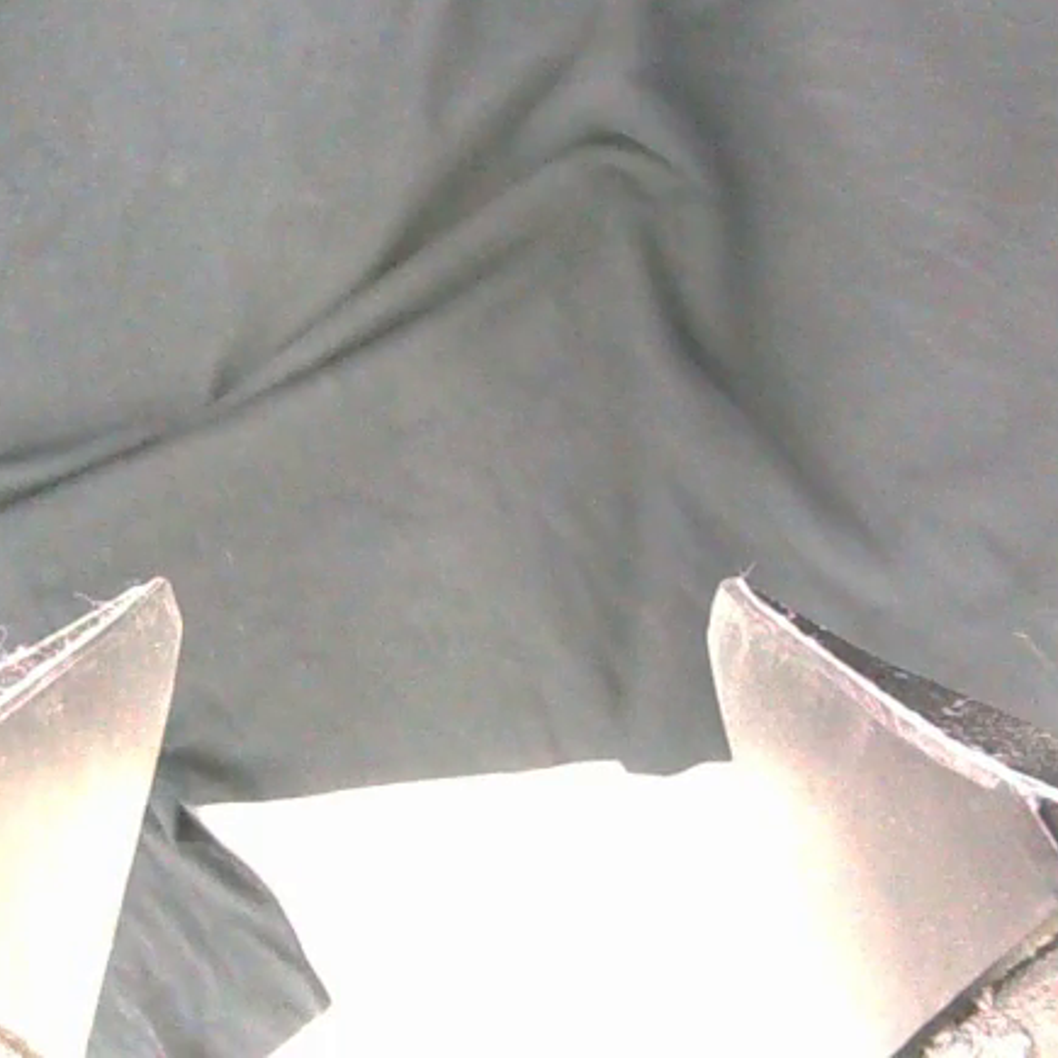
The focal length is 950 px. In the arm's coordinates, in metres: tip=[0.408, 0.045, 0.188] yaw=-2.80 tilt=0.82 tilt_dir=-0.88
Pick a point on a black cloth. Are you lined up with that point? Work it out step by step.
Black cloth: at (460, 278)
Spot straight below the gripper: (629, 484)
Gap right in the picture ≈ -0.057 m
Gap up in the picture ≈ 0.069 m
Picture right, in the arm's axes = (cos(yaw), sin(yaw)) = (cos(-2.80), sin(-2.80)) = (-0.942, -0.335)
Picture up, in the arm's axes = (-sin(yaw), cos(yaw)) = (0.335, -0.942)
Move = gap right × picture right + gap up × picture up = -0.057 × (-0.942, -0.335) + 0.069 × (0.335, -0.942) = (0.077, -0.046) m
Goal = tip + move = (0.408, 0.045) + (0.077, -0.046) = (0.485, -0.001) m
Distance to move = √(0.077² + (-0.046)²) = 0.090 m
Lined up (within 0.02 m)? 0.090 ≥ 0.02, so no
